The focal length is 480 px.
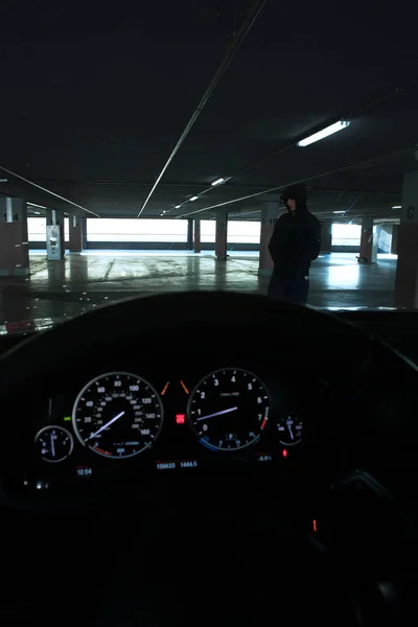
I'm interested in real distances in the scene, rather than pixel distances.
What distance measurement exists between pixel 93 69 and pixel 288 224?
2.84 metres

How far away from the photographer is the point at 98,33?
4.46 meters

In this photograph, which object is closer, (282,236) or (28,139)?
(282,236)

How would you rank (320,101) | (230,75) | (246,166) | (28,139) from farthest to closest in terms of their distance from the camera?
(246,166)
(28,139)
(320,101)
(230,75)

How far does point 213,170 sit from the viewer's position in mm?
13797

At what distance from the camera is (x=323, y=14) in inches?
156

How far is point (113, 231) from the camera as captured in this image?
4678cm

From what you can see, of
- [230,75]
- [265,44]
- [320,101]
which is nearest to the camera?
[265,44]

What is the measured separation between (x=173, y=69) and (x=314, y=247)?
2608 mm

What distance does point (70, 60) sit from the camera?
515 centimetres

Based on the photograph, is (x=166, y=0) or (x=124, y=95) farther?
(x=124, y=95)

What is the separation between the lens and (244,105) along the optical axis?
22.3 feet

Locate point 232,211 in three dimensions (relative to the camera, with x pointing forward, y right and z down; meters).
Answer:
(32.66, 1.60, -6.92)

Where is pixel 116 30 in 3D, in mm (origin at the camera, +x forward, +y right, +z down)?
(4387, -844, -2580)

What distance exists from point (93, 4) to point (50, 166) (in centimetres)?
1034

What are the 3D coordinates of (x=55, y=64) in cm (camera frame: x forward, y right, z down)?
(527, -168, -273)

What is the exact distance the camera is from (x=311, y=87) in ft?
19.7

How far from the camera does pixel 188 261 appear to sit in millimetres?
29609

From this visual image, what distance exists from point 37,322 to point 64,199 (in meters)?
22.5

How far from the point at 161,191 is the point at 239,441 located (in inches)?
752

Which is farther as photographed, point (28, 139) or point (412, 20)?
point (28, 139)

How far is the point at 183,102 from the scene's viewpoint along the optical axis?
265 inches

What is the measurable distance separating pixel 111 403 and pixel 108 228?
46.9 metres
